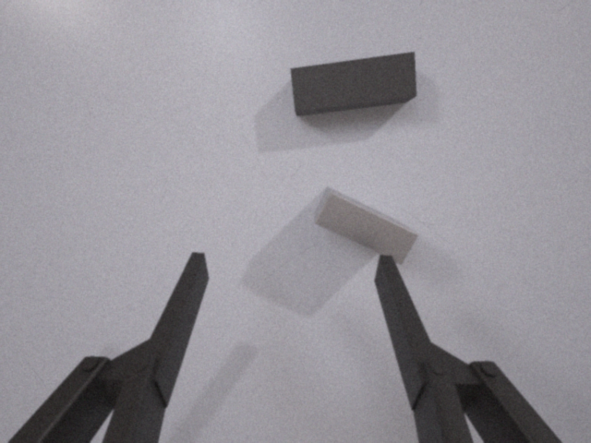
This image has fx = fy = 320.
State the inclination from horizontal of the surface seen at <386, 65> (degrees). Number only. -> 0
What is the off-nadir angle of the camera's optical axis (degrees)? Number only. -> 11
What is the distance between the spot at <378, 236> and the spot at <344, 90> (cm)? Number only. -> 8.0
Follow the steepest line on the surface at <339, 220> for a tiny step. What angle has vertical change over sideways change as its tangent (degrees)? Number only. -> 0
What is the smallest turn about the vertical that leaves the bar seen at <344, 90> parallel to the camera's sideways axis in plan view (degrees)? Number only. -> 6
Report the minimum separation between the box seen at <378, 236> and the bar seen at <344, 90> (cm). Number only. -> 4.4
